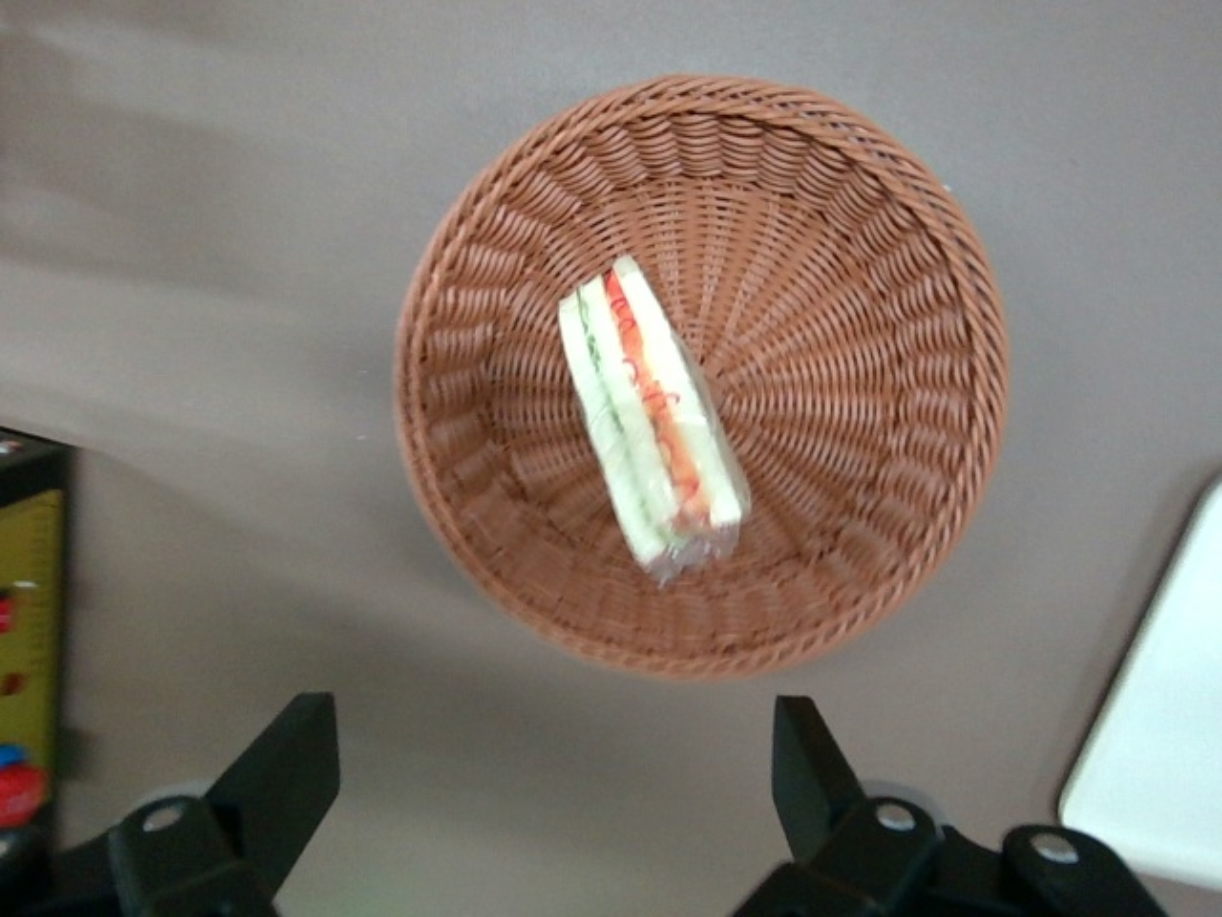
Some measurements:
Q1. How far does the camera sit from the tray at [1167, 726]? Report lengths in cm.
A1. 44.5

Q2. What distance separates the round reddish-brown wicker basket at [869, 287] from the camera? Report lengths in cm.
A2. 37.4

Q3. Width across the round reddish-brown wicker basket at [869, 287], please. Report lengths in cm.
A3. 28.9

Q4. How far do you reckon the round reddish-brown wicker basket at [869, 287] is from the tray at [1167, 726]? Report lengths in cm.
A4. 32.9

